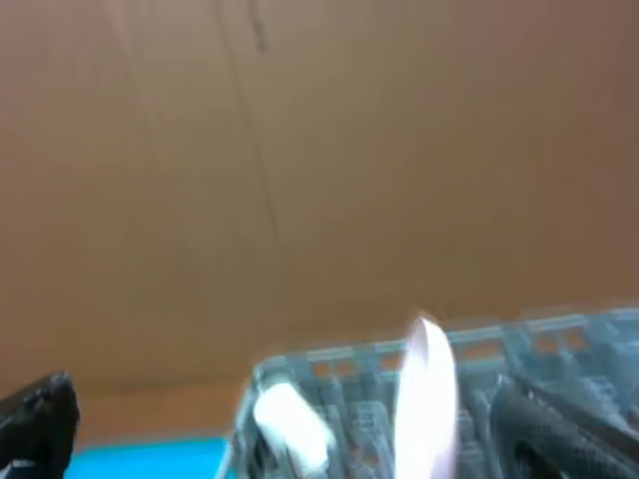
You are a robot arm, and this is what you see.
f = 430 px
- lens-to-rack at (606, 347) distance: 54.0 cm.
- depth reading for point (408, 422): 48.5 cm.
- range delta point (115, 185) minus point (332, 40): 10.3 cm.
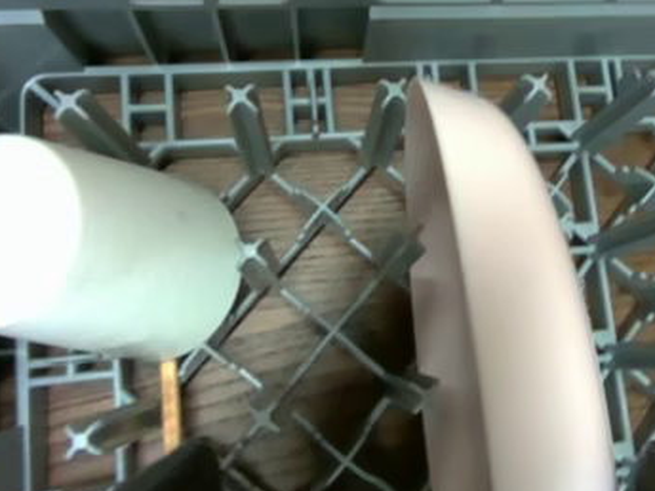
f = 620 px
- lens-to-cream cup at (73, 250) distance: 18.6 cm.
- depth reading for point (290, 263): 29.0 cm.
